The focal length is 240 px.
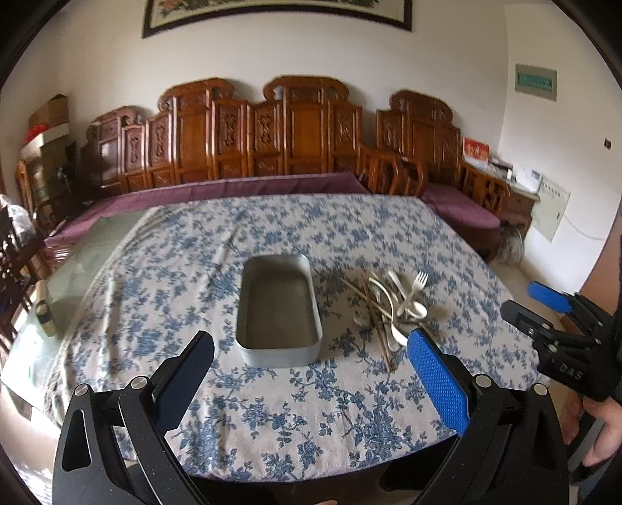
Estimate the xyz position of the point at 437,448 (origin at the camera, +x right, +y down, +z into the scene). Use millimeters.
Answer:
(180, 261, 226)

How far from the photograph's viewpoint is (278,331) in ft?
1.254

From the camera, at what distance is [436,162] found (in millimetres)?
1431

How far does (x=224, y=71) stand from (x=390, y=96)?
1.084 m

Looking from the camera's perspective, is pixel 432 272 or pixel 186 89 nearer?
pixel 432 272

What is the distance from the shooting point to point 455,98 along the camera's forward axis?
122.3 cm

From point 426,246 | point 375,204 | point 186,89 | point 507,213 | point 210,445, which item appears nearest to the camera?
point 210,445

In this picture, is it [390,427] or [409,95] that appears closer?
[390,427]

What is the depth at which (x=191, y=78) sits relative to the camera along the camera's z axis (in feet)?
3.385

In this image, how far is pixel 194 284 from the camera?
45.8cm

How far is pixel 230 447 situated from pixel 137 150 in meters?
1.740

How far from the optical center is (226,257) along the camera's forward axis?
535mm

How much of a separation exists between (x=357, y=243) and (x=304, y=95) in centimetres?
114.6

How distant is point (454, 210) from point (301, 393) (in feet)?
3.831

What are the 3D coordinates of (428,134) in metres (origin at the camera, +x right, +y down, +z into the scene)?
(0.829, -0.912, 1.348)

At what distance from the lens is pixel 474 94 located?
3.872ft

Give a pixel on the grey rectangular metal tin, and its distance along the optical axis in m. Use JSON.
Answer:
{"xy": [277, 306], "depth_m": 0.425}

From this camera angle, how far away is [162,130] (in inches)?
45.12
